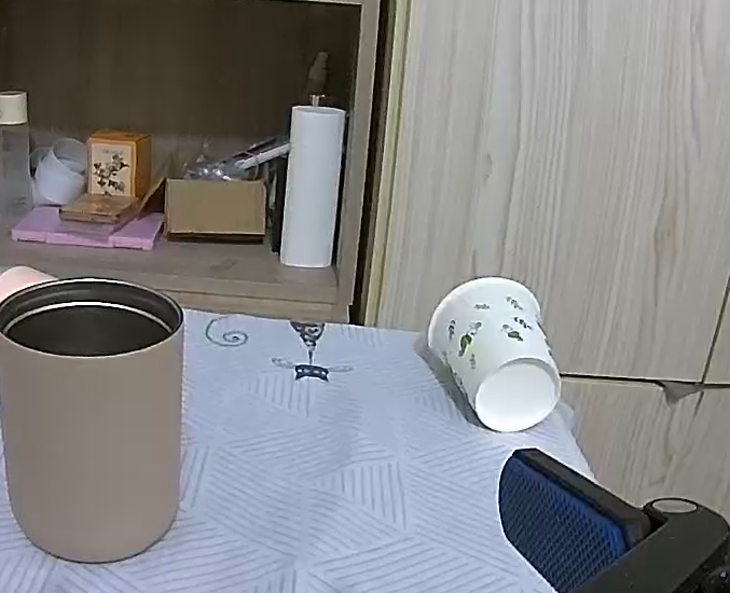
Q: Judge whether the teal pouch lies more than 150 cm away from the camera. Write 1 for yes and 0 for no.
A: This photo doesn't show any teal pouch.
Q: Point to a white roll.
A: (312, 183)
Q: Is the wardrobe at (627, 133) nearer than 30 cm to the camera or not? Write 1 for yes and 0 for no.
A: 0
